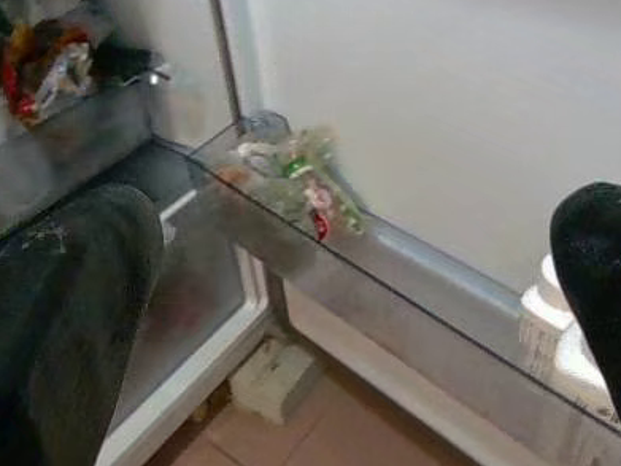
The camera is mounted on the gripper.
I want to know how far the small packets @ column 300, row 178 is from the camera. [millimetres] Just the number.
596
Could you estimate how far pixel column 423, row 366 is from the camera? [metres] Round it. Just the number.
0.50
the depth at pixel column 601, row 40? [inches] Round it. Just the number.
14
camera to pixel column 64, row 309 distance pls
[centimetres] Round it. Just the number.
7
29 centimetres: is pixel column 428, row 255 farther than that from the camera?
yes
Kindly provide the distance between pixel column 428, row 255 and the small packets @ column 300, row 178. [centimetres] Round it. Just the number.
14
